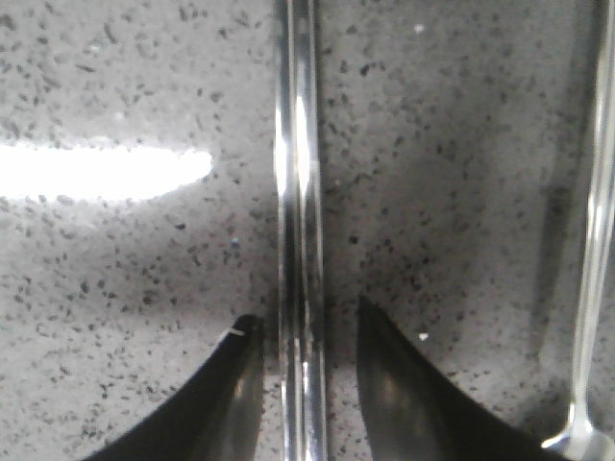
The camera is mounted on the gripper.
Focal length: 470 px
> What depth would a depth sensor at the camera report for the point at (304,414)?
About 13.7 cm
> What depth would a depth sensor at the camera report for the point at (425,360)?
About 8.9 cm
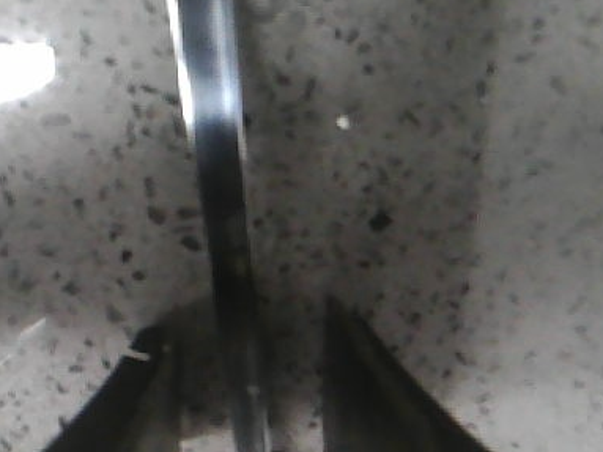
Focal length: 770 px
> What depth would a depth sensor at the camera report for the point at (600,422)?
About 14.5 cm
> What depth would a depth sensor at the camera report for the point at (372,153)?
About 11.5 cm
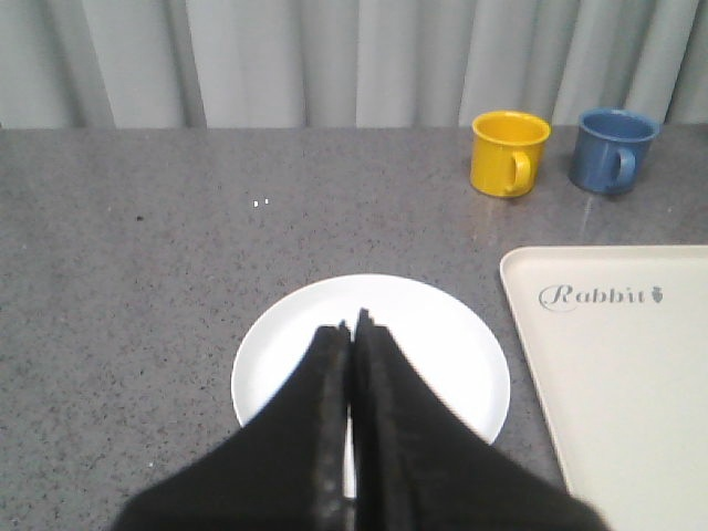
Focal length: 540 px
> What depth would a depth sensor at the camera report for the point at (253,248)?
About 51.2 cm
> What depth would a depth sensor at the camera report for the point at (114,412)?
About 36.9 cm
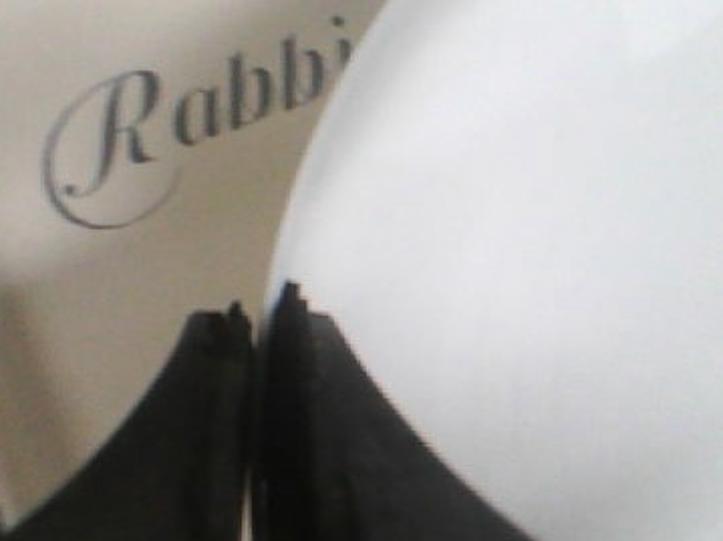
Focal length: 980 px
> What depth would a depth sensor at the camera report for the point at (564,441)?
About 18.2 cm
> What depth would a depth sensor at the camera report for the point at (619,163)?
About 17.9 cm
